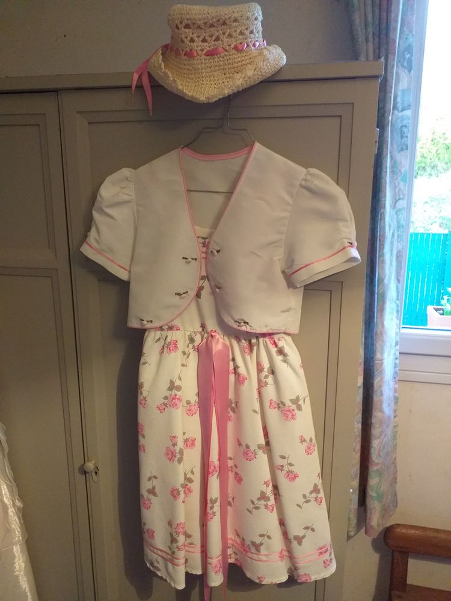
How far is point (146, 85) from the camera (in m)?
0.917
